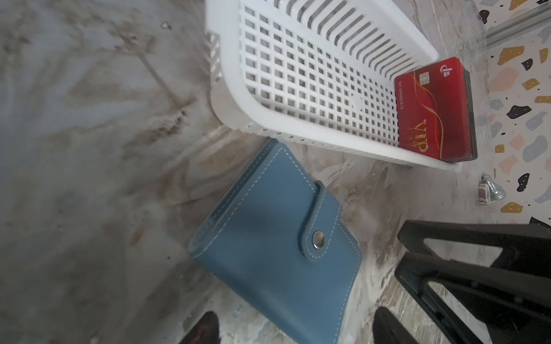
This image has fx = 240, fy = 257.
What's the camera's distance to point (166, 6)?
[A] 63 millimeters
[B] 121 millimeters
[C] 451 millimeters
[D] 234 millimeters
B
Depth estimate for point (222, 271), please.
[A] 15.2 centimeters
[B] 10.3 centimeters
B
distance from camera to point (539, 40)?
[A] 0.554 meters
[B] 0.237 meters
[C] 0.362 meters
A
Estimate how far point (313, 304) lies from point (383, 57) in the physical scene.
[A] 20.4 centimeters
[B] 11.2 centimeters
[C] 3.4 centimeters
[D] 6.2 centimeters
A
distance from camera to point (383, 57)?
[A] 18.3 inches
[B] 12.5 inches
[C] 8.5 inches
C
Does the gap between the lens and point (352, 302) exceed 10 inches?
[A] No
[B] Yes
A
